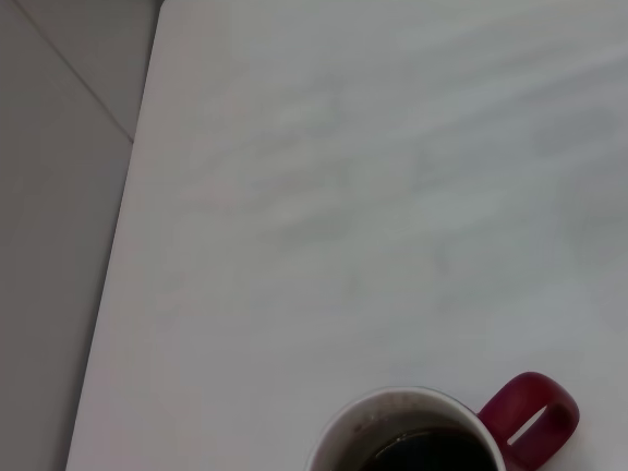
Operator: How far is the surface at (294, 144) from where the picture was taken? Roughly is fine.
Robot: 0.49 meters or so.
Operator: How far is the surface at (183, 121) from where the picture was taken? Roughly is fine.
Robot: 0.56 meters or so.
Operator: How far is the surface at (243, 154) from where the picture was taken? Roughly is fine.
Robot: 0.51 meters or so.
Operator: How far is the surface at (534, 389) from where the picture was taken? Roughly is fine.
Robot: 0.26 meters or so.
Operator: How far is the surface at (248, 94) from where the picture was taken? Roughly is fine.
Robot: 0.55 meters or so.
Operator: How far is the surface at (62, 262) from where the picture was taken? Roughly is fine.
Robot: 0.45 meters or so.
